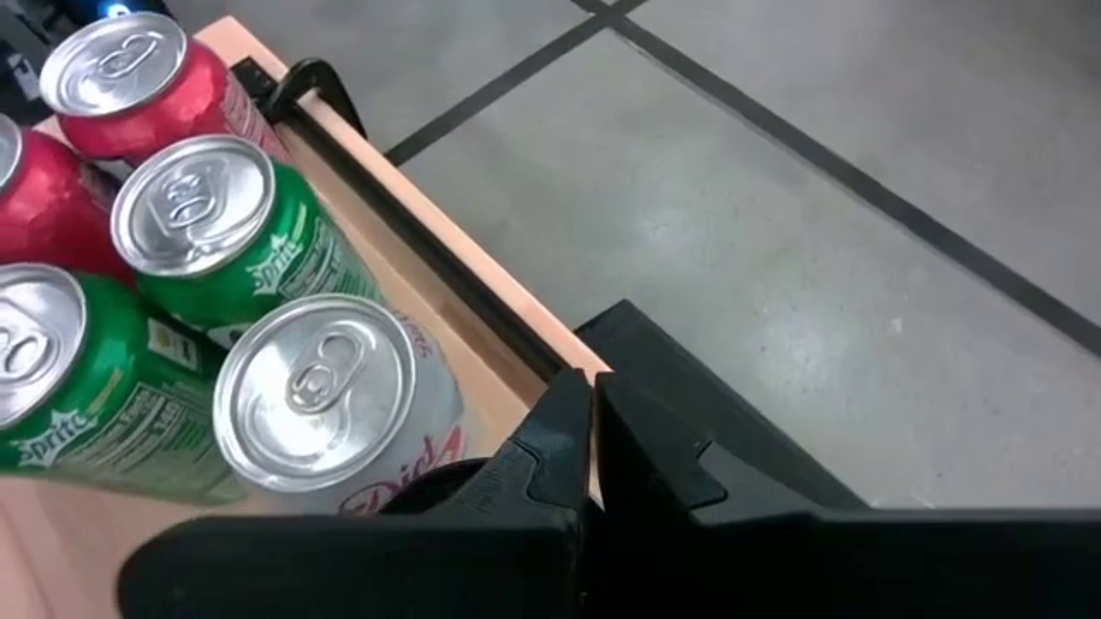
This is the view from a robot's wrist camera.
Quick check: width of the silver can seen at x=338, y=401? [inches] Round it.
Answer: My estimate is 2 inches.
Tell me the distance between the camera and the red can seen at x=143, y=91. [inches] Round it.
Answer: I'd say 8 inches.
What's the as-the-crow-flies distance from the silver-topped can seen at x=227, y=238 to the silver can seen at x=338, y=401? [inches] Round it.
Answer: Approximately 3 inches.
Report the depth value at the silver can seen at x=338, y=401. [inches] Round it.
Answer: 6 inches, roughly.
